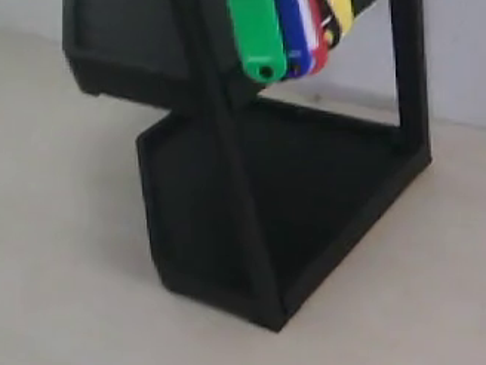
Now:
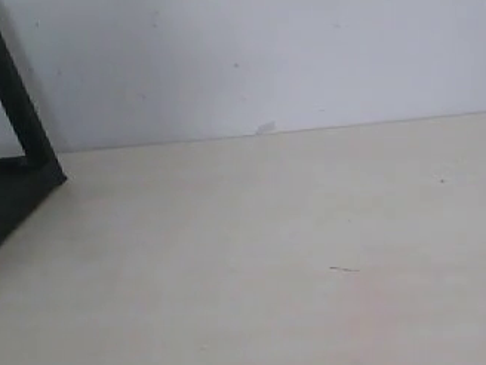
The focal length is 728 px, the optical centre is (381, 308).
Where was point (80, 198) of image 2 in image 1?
[443, 191]
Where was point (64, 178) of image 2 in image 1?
[430, 160]
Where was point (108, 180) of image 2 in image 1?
[475, 176]
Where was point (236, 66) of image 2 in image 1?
out of view
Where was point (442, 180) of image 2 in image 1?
out of view
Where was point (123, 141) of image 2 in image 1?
out of view
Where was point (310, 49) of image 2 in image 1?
out of view
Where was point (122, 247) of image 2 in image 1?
out of view
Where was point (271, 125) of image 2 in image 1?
out of view
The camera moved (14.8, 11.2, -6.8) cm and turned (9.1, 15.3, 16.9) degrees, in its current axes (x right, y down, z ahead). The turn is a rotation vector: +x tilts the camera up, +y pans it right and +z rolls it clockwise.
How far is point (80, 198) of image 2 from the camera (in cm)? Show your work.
Same point in image 1: (443, 191)
Lens distortion: small
Without the rotation = (443, 191) rotated by (-9.1, -15.3, -16.9) degrees = (230, 321)
Parallax in x = 230 - 80 = 150 px
Pixels from centre = 230 - 381 = -151 px
Depth = (focal length · move right - pixels from centre · move ahead) / parallax = (728 · 14.8 - (-151) · (-6.8)) / 150 = (10774.4 - 1026.8) / 150 = 9747.6 / 150 = 65.0 cm
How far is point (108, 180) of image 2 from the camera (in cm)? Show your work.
Same point in image 1: (475, 176)
Lens distortion: small
Without the rotation = (475, 176) rotated by (-9.1, -15.3, -16.9) degrees = (257, 299)
Parallax in x = 257 - 108 = 149 px
Pixels from centre = 257 - 381 = -124 px
Depth = (focal length · move right - pixels from centre · move ahead) / parallax = (728 · 14.8 - (-124) · (-6.8)) / 149 = (10774.4 - 843.2) / 149 = 9931.2 / 149 = 66.7 cm
